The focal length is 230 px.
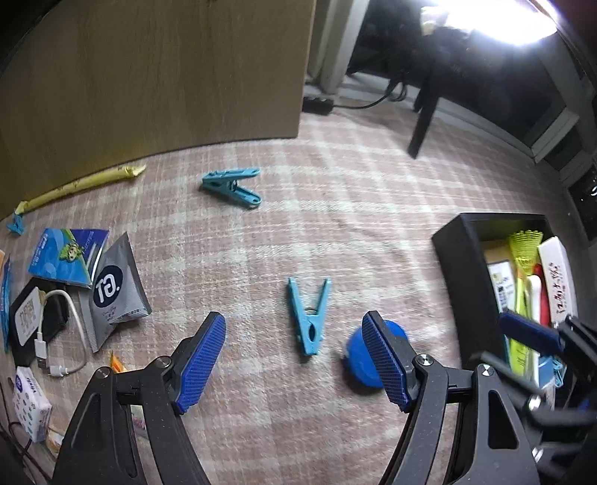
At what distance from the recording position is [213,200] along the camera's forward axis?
0.182 meters

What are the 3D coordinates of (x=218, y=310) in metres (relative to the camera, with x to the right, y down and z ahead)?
(-0.054, 0.040, 0.150)

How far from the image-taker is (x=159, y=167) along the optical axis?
0.617 feet

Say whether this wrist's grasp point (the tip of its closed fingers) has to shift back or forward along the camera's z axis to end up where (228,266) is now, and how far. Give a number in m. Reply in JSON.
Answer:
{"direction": "forward", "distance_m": 0.032}

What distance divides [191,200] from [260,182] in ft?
0.206

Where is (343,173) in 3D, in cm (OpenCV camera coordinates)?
(4.6, -7.9, 21.2)

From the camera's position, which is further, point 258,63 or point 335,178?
point 335,178

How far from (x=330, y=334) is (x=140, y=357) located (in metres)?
0.143

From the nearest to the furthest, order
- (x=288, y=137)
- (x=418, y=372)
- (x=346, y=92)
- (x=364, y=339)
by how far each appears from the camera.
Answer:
(x=418, y=372) < (x=364, y=339) < (x=288, y=137) < (x=346, y=92)

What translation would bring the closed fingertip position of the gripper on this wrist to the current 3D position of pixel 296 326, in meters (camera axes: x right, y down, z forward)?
(0.001, 0.016, 0.023)

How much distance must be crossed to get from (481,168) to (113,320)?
519mm

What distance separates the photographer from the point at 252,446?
4.56 inches

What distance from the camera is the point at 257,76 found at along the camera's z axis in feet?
0.513

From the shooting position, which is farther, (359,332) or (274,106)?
(274,106)

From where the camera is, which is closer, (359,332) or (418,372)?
(418,372)

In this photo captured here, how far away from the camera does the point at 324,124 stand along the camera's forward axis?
9.46 inches

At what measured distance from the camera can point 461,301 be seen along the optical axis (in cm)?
16.4

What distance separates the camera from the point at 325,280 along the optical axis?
0.167 metres

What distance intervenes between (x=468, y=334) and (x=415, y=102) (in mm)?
360

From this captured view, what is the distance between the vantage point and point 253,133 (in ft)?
0.681

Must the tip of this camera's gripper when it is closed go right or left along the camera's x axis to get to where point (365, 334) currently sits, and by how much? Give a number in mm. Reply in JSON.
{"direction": "right", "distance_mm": 36}

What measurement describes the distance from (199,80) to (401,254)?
23.7cm

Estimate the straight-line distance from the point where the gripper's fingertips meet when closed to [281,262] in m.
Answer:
0.049

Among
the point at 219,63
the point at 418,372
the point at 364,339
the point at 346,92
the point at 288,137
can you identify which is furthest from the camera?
the point at 346,92

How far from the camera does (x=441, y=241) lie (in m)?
0.185

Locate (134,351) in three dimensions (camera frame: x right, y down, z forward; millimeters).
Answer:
(-120, 73, 127)

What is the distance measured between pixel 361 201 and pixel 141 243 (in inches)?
7.73
